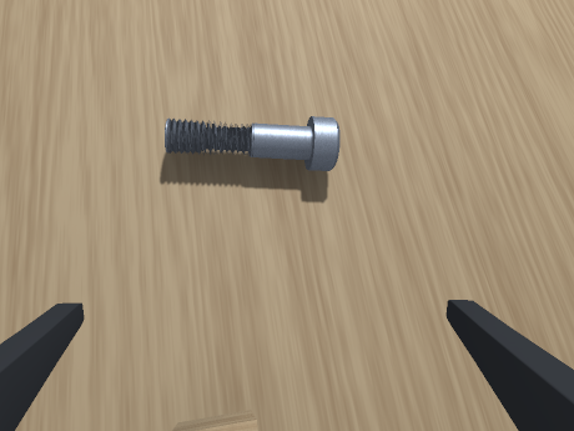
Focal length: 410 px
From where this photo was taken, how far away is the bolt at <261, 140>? 22.0cm.
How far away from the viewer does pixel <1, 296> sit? 19.7cm.
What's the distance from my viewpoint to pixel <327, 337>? 21.5cm.
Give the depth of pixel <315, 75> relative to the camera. 26.9cm.
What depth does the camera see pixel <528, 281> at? 24.3cm.
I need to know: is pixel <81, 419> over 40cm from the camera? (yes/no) No.
